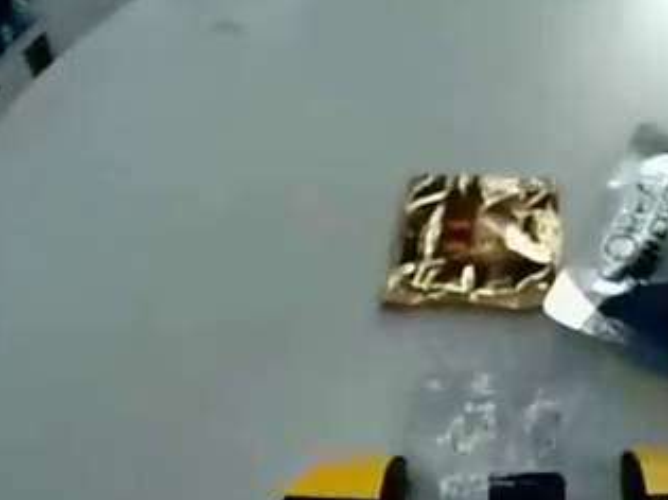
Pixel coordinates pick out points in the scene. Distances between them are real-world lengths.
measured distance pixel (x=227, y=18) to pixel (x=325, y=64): 8.4 inches
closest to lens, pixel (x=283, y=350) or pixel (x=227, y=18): pixel (x=283, y=350)
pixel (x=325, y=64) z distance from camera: 11.0 inches
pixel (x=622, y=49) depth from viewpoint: 8.3 inches
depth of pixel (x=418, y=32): 10.9 inches
